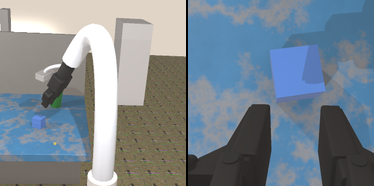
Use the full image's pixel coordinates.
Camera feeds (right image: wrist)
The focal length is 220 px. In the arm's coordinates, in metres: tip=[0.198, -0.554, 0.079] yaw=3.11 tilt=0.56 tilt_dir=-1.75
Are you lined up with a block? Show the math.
Block: pixel (297, 73)
Where the gripper would land: (284, 127)
Offset right in the picture ≈ 0.008 m
Offset up in the picture ≈ 0.045 m
Picture right, in the arm's axes = (cos(yaw), sin(yaw)) = (cos(3.11), sin(3.11)) = (-1.000, 0.032)
Picture up, in the arm's axes = (-sin(yaw), cos(yaw)) = (-0.032, -1.000)
Move = offset right × picture right + offset up × picture up = 0.008 × (-1.000, 0.032) + 0.045 × (-0.032, -1.000) = (-0.009, -0.045) m
New position = tip + move = (0.198, -0.554) + (-0.009, -0.045) = (0.189, -0.599) m
Length of the move = √((-0.009)² + (-0.045)²) = 0.046 m
Lined up (within 0.02 m)? 0.046 ≥ 0.02, so no
